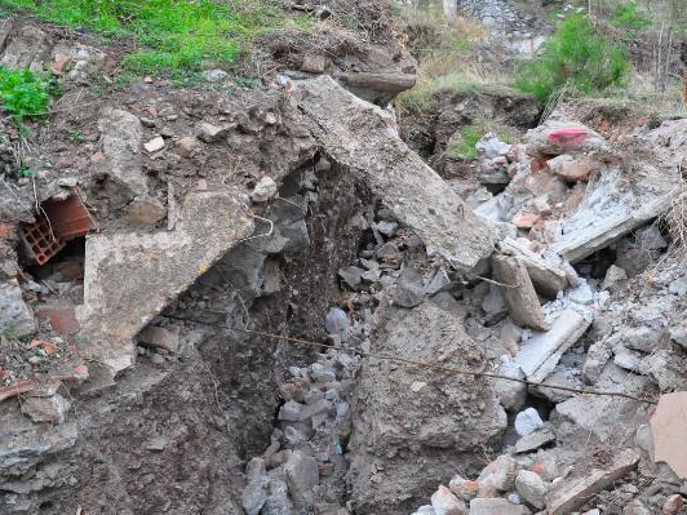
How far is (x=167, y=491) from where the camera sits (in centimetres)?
421

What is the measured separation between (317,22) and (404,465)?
13.7 feet

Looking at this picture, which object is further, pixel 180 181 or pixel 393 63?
pixel 393 63

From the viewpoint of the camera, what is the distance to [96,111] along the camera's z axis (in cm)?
475

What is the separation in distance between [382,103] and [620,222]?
109 inches

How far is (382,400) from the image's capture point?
4.58 m

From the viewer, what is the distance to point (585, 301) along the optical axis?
16.8 ft

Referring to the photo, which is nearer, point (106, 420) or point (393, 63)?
point (106, 420)

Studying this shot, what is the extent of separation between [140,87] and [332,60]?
7.29 feet

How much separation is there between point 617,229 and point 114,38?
382 cm

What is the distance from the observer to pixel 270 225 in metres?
4.79

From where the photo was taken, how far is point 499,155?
7.65 meters

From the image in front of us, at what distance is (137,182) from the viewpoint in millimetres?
4369

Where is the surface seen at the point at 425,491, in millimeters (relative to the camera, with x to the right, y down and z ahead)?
(477, 1359, 4483)

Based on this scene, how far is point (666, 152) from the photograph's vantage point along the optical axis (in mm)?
5773

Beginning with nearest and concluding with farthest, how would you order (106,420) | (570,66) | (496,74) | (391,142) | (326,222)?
(106,420)
(391,142)
(326,222)
(570,66)
(496,74)

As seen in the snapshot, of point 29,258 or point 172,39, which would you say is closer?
point 29,258

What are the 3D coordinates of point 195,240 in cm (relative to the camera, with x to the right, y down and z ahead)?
(-83, -9, 433)

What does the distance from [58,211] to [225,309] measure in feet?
3.69

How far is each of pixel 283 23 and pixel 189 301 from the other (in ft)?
10.0

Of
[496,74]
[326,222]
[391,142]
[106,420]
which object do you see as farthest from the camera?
[496,74]

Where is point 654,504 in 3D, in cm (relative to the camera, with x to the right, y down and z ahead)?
(131, 104, 324)

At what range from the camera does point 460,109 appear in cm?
946
